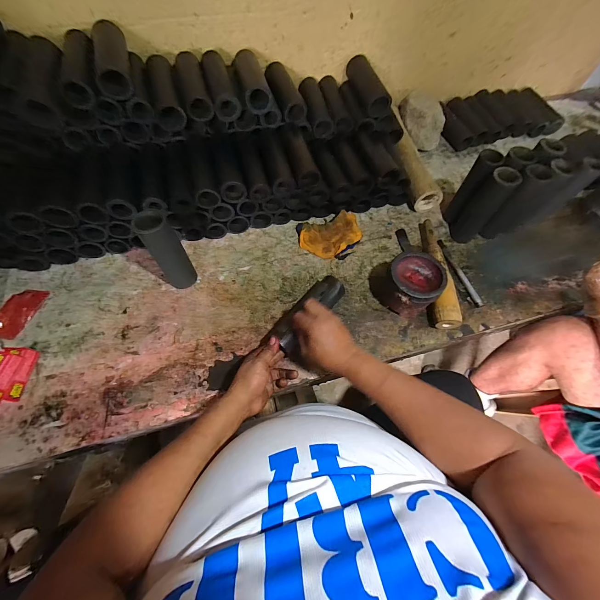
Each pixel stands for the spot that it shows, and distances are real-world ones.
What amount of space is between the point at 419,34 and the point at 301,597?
1.122 metres

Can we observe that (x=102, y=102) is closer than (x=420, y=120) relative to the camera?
Yes

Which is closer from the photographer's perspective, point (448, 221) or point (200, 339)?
point (200, 339)

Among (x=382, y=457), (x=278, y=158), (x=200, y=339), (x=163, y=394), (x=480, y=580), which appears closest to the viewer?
(x=480, y=580)

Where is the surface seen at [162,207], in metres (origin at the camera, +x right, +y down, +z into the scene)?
(-0.284, -0.192, 0.574)

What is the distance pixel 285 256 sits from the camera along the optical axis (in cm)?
66.0

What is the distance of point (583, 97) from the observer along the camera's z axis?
1005 millimetres

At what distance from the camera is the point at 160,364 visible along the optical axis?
0.526 m

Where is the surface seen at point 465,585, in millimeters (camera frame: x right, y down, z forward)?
(113, 196, 190)

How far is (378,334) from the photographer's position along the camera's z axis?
57.3 cm

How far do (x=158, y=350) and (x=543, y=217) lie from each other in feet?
3.269

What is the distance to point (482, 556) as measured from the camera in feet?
0.690

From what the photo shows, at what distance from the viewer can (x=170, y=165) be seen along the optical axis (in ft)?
1.954

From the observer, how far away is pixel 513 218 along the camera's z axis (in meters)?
0.682

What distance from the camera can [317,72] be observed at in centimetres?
75.2

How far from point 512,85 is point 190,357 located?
1302 mm

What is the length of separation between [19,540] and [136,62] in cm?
89.4

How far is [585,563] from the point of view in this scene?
0.189 metres

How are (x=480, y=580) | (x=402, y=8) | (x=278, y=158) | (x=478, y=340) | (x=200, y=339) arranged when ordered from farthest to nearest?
(x=478, y=340), (x=402, y=8), (x=278, y=158), (x=200, y=339), (x=480, y=580)

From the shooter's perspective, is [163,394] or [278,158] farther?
[278,158]

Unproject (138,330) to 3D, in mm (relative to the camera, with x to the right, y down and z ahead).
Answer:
(-325, 61, 559)

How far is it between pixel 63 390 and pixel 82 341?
94 millimetres

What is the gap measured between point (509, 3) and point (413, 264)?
0.821 meters
